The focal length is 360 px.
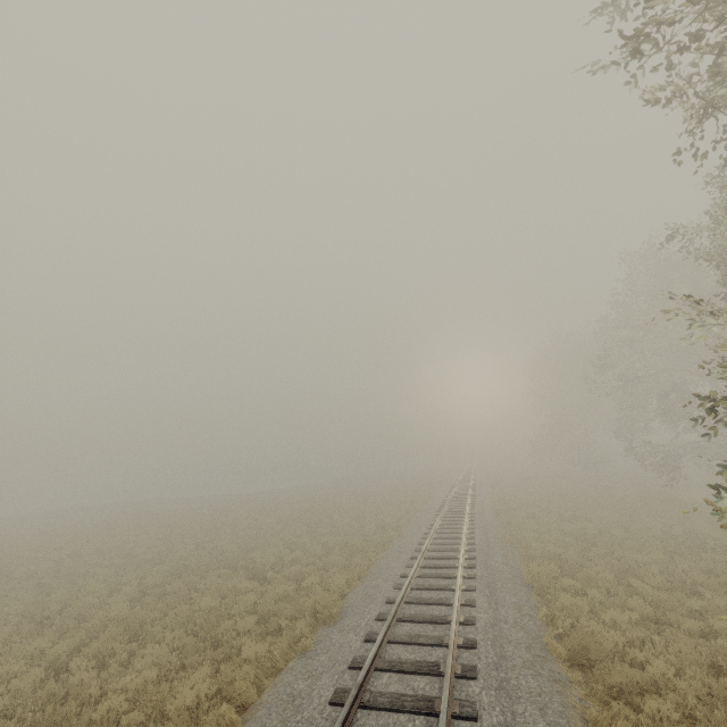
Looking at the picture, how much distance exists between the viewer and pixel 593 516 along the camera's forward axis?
20.9 meters

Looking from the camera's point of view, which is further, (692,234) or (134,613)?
(134,613)

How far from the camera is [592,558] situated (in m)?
13.5

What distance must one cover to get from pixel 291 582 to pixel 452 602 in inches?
263

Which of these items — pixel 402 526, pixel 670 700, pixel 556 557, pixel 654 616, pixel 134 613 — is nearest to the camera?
pixel 670 700

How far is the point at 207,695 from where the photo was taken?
296 inches

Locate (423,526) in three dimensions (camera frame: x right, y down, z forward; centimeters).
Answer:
(339, 926, 2064)

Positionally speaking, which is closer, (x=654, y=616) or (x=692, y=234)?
(x=654, y=616)

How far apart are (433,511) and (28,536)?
3067cm

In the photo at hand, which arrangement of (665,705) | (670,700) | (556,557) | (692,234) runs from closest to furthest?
1. (665,705)
2. (670,700)
3. (692,234)
4. (556,557)

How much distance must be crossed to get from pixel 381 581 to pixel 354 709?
6.91 metres

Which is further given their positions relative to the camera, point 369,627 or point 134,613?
point 134,613

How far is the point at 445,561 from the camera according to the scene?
13.8 m

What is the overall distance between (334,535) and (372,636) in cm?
1400

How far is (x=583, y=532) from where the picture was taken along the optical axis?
712 inches

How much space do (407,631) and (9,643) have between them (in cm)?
1150

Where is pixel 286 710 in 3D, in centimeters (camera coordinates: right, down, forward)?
(-137, 619, 648)

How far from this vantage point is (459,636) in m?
8.16
